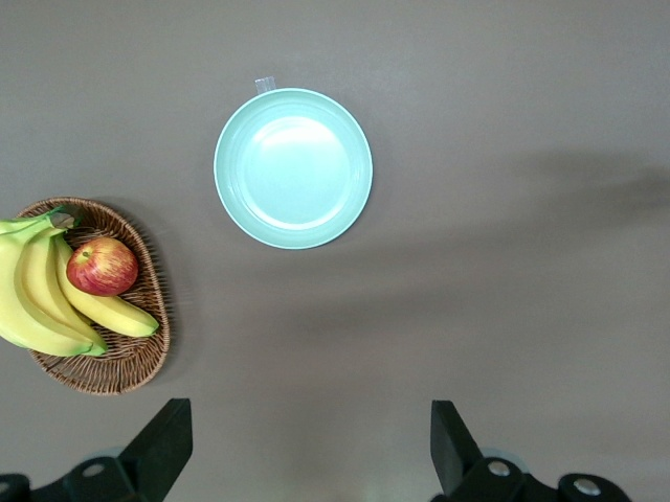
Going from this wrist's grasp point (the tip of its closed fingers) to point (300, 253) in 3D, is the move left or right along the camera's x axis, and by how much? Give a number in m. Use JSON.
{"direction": "left", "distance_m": 0.040}

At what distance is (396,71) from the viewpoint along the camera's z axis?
49.8 cm

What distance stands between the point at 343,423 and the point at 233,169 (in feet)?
1.299

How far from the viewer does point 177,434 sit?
0.449ft

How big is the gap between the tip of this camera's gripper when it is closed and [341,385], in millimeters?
445

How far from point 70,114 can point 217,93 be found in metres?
0.192

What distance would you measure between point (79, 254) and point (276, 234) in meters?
0.241

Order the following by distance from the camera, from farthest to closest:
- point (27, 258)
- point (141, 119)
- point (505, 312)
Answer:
point (505, 312) > point (141, 119) > point (27, 258)

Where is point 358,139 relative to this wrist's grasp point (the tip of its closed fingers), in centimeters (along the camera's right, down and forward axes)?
(3.5, -20.5, 33.6)

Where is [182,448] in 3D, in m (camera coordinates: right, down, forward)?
(-0.055, 0.069, 0.143)

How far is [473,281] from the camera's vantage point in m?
0.553

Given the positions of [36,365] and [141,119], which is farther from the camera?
[36,365]

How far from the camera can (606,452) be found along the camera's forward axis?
605 mm

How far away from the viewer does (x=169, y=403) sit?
0.462ft

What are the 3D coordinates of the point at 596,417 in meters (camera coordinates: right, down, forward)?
(0.381, 0.240, 0.594)

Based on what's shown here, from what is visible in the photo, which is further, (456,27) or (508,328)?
(508,328)

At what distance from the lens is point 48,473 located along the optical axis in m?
0.634

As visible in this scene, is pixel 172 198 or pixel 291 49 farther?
pixel 172 198

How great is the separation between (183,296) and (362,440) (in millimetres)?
340

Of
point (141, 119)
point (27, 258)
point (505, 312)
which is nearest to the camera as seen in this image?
point (27, 258)

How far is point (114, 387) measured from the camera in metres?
0.568

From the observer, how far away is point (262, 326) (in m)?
0.573

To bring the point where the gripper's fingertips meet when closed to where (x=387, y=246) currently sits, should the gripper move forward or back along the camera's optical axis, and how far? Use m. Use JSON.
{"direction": "forward", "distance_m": 0.381}

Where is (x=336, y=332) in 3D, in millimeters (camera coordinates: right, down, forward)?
(-2, 108, 573)

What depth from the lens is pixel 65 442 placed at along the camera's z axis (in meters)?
0.621

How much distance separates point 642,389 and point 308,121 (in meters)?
0.605
